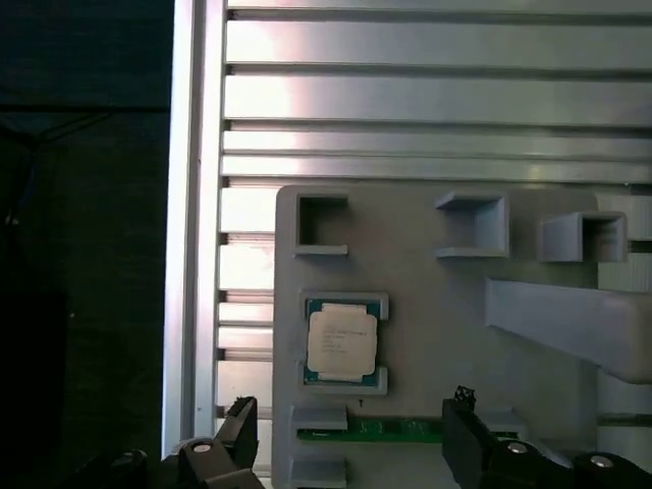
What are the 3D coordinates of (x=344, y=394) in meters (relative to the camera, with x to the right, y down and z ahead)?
(0.013, 0.096, 0.268)

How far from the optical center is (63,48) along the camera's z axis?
1137 mm

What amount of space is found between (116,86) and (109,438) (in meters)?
0.98

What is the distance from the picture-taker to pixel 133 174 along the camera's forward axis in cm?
111.9

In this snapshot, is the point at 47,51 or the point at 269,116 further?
the point at 47,51

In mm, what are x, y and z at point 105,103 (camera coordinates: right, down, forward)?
(-618, -414, 1127)

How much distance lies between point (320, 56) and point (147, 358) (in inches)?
41.10

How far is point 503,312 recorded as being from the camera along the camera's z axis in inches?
9.63

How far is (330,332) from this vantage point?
0.25 metres

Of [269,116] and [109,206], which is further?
[109,206]

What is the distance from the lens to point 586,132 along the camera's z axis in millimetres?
279

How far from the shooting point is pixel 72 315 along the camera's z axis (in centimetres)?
111.4

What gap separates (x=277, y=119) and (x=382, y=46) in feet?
0.29

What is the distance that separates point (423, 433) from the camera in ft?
0.81

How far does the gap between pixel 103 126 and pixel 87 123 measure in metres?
0.08

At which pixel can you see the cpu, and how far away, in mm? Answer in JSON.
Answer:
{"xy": [342, 340], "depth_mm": 254}

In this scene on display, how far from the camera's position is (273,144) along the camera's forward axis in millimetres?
282
